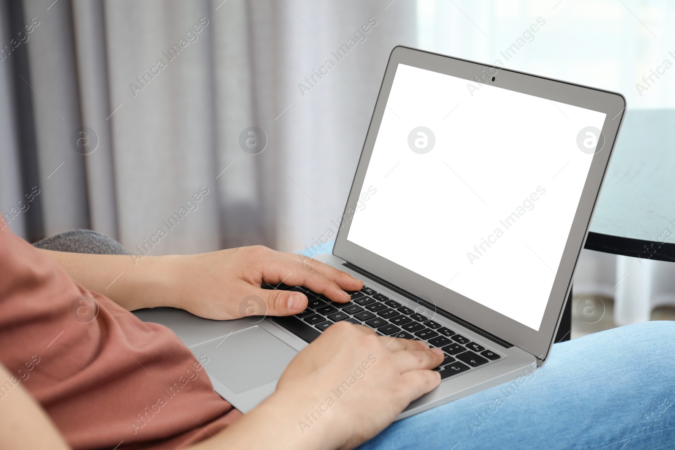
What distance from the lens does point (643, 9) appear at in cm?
150

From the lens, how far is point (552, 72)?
5.24 feet

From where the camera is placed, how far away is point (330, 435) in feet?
1.43

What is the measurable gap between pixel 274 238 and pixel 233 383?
151 centimetres

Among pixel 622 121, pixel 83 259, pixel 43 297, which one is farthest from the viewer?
pixel 83 259

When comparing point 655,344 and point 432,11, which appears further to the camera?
point 432,11

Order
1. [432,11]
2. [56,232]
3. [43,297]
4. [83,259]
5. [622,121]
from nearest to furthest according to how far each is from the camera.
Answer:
[43,297] < [622,121] < [83,259] < [432,11] < [56,232]

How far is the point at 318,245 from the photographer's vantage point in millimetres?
961

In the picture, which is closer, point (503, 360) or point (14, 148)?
point (503, 360)

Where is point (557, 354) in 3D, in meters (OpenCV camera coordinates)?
(0.22, 0.13, 0.56)

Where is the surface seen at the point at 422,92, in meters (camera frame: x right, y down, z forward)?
(0.11, -0.17, 0.71)

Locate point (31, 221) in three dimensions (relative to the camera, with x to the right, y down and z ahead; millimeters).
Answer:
(-1105, -12, 2053)

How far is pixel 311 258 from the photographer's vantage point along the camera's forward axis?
74 centimetres

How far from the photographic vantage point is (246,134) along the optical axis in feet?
6.40

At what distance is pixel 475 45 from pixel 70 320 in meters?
1.51

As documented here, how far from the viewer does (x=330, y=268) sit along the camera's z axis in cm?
71

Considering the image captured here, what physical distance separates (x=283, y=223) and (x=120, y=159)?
601 mm

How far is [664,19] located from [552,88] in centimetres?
119

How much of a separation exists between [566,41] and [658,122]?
510 millimetres

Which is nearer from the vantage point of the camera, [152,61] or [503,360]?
[503,360]

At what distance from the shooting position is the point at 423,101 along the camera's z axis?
705 millimetres

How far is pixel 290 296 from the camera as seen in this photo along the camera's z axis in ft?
2.11

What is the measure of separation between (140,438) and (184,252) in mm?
1640
